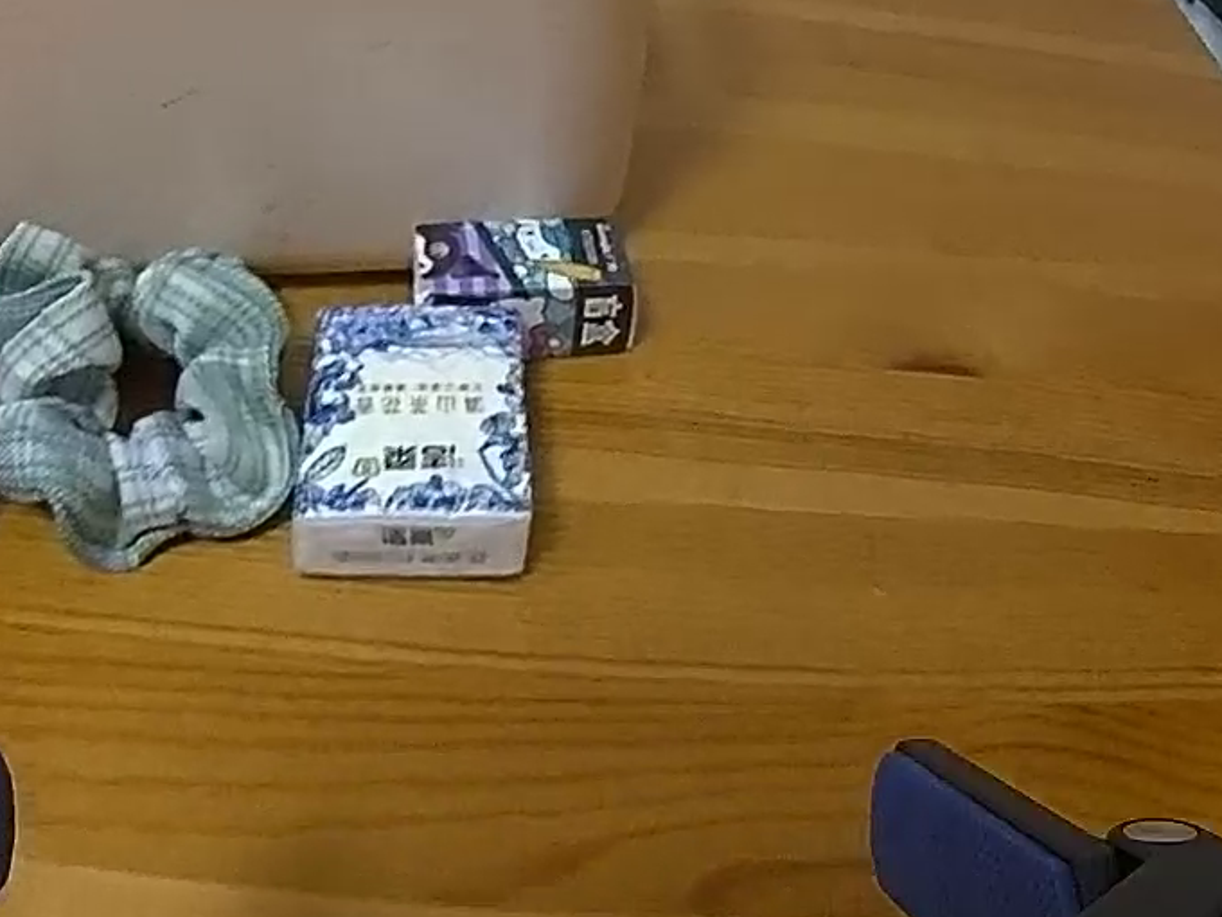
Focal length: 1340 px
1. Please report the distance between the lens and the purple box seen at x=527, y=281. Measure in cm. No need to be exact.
Estimated at 30cm.
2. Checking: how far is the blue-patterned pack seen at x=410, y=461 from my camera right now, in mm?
Roughly 264mm.
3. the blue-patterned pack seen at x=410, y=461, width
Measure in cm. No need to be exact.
About 5cm across.
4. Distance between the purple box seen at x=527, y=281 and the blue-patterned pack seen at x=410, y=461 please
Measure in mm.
I'd say 60mm.
